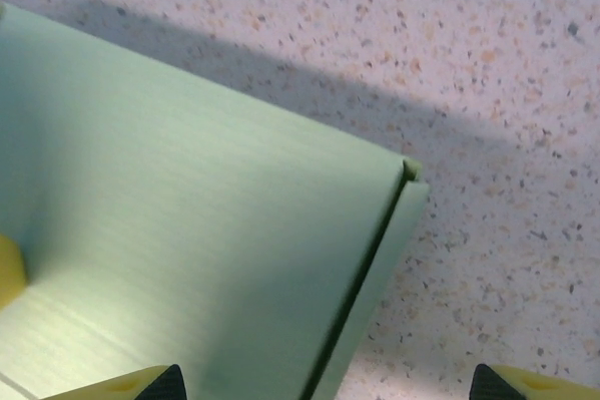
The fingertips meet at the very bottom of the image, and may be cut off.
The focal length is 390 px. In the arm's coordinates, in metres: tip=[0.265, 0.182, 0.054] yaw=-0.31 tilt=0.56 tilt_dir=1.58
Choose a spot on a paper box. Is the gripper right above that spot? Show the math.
Paper box: pixel (203, 230)
Going straight down, the gripper lands at: (327, 385)
Offset right in the picture ≈ -0.031 m
Offset up in the picture ≈ 0.038 m
Picture right, in the arm's axes = (cos(yaw), sin(yaw)) = (cos(-0.31), sin(-0.31)) = (0.952, -0.305)
Picture up, in the arm's axes = (-sin(yaw), cos(yaw)) = (0.305, 0.952)
Move = offset right * picture right + offset up * picture up = -0.031 * (0.952, -0.305) + 0.038 * (0.305, 0.952) = (-0.018, 0.046) m
New position = tip + move = (0.265, 0.182) + (-0.018, 0.046) = (0.247, 0.228) m
Distance to move = sqrt((-0.018)^2 + 0.046^2) = 0.049 m
Lined up (within 0.02 m)? 0.049 >= 0.02, so no
